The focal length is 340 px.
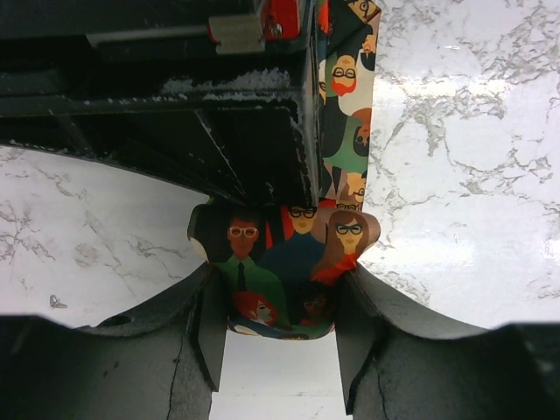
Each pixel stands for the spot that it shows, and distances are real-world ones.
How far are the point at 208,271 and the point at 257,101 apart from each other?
6.3 cm

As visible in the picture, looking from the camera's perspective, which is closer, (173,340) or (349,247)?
(173,340)

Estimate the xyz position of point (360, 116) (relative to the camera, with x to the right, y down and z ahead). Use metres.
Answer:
(0.031, -0.039, 0.143)

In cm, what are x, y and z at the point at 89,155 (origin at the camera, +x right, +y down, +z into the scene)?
(-5.3, -1.5, 9.2)

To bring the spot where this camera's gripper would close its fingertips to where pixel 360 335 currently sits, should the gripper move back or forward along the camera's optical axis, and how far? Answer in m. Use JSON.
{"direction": "back", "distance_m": 0.060}

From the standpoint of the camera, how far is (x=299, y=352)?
0.180m

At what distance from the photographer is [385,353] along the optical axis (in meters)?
0.067

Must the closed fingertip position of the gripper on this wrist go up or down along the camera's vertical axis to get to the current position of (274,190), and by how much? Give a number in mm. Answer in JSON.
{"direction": "up", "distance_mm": 25}

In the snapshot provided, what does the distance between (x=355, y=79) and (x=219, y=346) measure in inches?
4.52

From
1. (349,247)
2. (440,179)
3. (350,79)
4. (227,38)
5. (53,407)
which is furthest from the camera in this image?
(440,179)

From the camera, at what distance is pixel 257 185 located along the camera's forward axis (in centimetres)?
10.5

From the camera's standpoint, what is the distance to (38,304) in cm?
17.8

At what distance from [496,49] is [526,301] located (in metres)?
0.122

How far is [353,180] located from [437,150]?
0.143ft

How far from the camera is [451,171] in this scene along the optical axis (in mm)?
160

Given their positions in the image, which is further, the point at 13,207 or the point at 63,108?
the point at 13,207

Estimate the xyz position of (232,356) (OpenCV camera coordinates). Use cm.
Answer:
(-2.8, 7.7, 18.1)

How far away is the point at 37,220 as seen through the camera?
6.65 inches

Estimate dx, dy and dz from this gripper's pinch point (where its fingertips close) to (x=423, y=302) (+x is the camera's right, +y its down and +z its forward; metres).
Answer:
(0.071, 0.027, 0.024)

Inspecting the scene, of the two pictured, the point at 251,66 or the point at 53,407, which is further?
the point at 251,66

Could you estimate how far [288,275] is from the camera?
0.362ft

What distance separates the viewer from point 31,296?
0.177 m

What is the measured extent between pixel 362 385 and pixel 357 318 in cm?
1.6

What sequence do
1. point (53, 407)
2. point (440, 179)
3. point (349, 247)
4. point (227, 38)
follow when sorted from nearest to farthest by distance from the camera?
point (53, 407), point (227, 38), point (349, 247), point (440, 179)

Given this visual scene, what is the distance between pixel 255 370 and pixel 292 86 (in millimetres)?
161

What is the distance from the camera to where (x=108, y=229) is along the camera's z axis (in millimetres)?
169

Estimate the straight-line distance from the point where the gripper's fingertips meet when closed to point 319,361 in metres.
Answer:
0.071
